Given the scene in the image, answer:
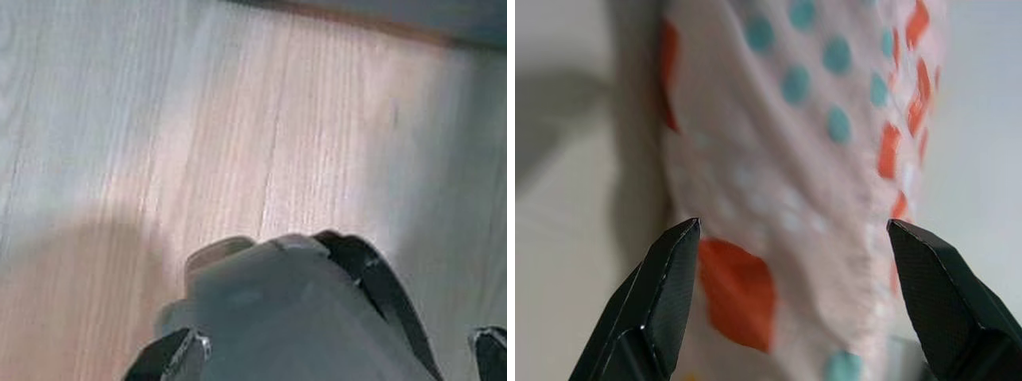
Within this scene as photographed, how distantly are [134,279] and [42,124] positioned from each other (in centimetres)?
14.3

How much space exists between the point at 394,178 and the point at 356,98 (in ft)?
0.25

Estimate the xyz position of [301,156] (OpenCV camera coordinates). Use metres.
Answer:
(0.040, -0.028, 0.537)

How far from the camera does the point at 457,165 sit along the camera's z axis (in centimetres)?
54.8

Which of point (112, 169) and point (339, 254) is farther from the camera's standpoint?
point (112, 169)

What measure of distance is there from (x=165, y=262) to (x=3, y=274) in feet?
0.41

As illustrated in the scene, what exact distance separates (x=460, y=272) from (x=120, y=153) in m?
0.30

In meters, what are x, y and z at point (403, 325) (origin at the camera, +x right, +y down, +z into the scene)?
(0.040, 0.035, 0.164)

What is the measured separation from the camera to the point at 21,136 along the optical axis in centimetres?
52.5

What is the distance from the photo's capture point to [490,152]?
21.76 inches

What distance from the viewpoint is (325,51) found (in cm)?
55.5

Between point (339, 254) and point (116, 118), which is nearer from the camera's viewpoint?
point (339, 254)

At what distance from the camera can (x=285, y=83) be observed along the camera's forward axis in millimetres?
547

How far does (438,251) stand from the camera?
1.749 ft

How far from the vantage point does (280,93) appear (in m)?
0.55

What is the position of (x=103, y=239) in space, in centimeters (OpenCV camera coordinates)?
(-11.9, 4.0, 51.5)

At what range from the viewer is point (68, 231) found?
51.4 cm

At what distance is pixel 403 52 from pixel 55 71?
0.954ft

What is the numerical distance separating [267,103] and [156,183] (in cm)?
11.3

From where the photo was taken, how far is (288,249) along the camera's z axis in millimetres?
201
